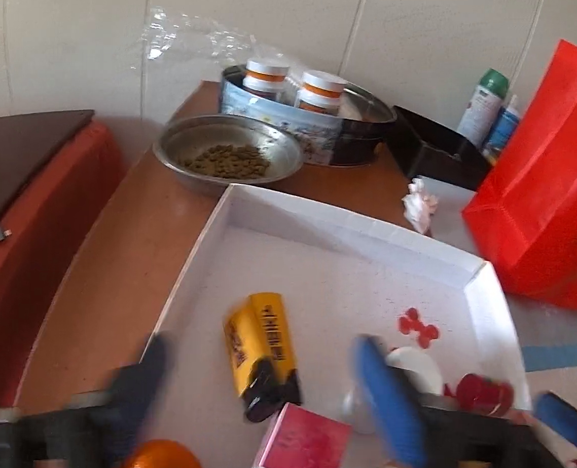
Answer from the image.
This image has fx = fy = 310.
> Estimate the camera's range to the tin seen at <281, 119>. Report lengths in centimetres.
It's roughly 34.2 centimetres from the lens.
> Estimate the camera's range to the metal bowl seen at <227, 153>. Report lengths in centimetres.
It's roughly 34.7 centimetres from the lens.
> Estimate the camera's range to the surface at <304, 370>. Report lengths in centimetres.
It's roughly 18.1 centimetres from the lens.
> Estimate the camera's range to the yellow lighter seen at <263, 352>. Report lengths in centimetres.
It's roughly 16.9 centimetres from the lens.
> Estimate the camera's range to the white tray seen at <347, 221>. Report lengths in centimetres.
It's roughly 25.2 centimetres from the lens.
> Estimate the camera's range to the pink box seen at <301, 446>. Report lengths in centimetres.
It's roughly 10.5 centimetres from the lens.
